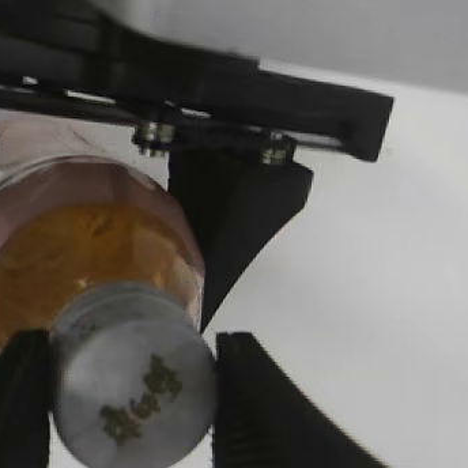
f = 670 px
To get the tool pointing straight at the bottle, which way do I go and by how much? 11 millimetres to the left, 17 millimetres up
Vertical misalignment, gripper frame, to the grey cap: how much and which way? 10 millimetres up
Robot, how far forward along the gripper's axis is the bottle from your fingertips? 23 millimetres
